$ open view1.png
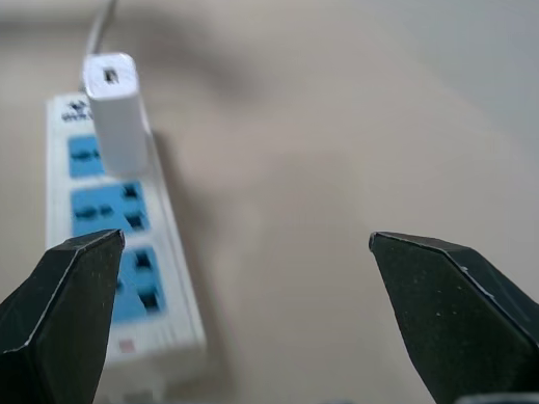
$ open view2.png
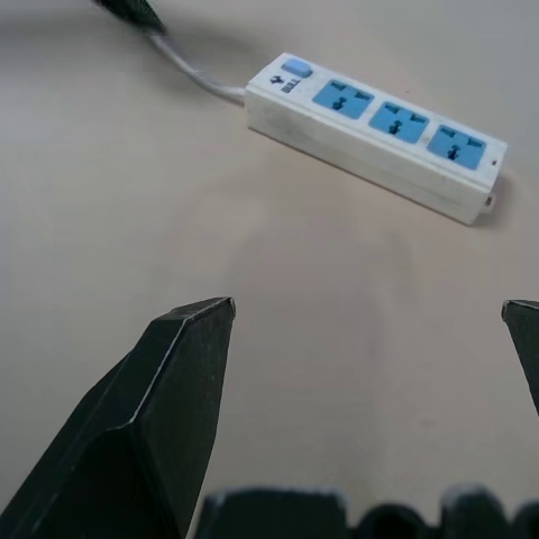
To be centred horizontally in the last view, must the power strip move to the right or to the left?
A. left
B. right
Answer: A.
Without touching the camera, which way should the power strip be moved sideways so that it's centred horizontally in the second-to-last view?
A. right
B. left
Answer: A.
